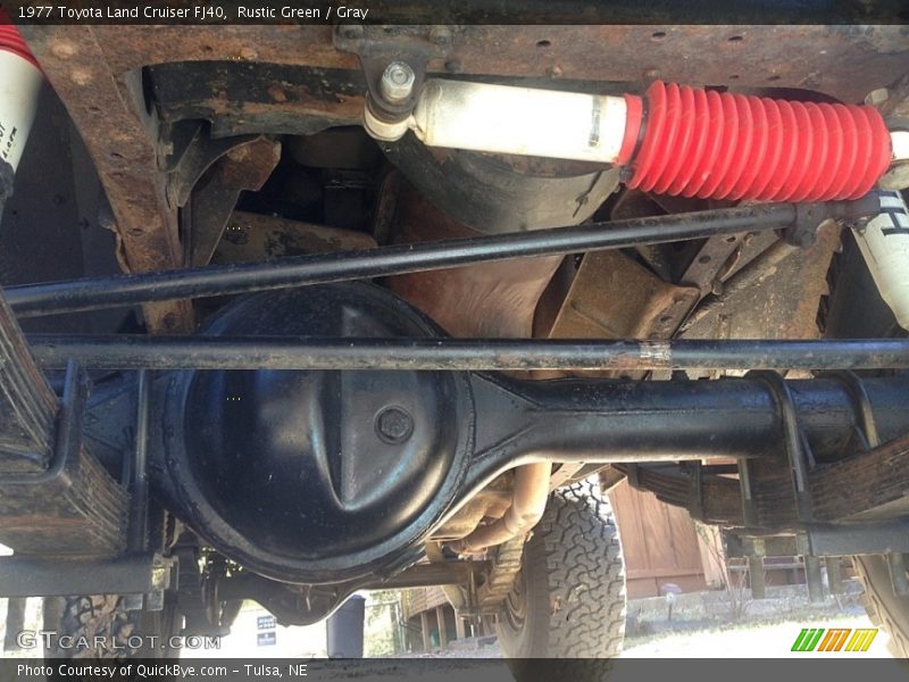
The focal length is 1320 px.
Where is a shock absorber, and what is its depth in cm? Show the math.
Location: (668, 139)
Edge pixels: (368, 111), (900, 157)
Span in pixels = √((900 − 368)² + (157 − 111)²) = 534 px
Physical span ≈ 47.0 cm
Depth = focal length × physical span ÷ span in pixels = 1320 × 47.0 ÷ 534 = 116.2 cm
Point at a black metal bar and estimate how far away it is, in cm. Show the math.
Location: (140, 467)
Edge pixels: (138, 551), (144, 369)
Span in pixels = √((144 − 138)² + (551 − 369)²) = 182 px
Physical span ≈ 18.7 cm
Depth = focal length × physical span ÷ span in pixels = 1320 × 18.7 ÷ 182 = 135.6 cm
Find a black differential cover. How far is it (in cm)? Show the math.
Location: (318, 443)
Edge pixels: (175, 484), (470, 400)
Span in pixels = √((470 − 175)² + (484 − 400)²) = 307 px
Physical span ≈ 33.4 cm
Depth = focal length × physical span ÷ span in pixels = 1320 × 33.4 ÷ 307 = 143.6 cm
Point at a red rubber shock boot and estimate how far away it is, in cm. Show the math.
Location: (757, 147)
Edge pixels: (641, 142), (891, 154)
Span in pixels = √((891 − 641)² + (154 − 142)²) = 250 px
Physical span ≈ 22.4 cm
Depth = focal length × physical span ÷ span in pixels = 1320 × 22.4 ÷ 250 = 118.3 cm
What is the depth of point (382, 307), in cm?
151.7
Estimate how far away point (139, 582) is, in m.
1.29
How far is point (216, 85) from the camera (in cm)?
121.6
